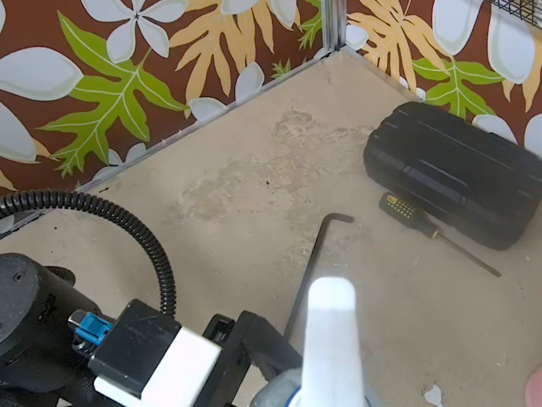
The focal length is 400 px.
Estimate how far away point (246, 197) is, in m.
0.626
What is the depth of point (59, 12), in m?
0.524
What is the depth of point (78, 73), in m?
0.586
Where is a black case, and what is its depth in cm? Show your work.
Pixel: (468, 175)
Edge pixels: (378, 127), (533, 213)
Size in the image = √((533 - 378)² + (213 - 127)²) = 177 px
Physical size ≈ 24.1 cm
Depth = focal length × physical size / size in the image = 400 × 24.1 / 177 = 54.5 cm
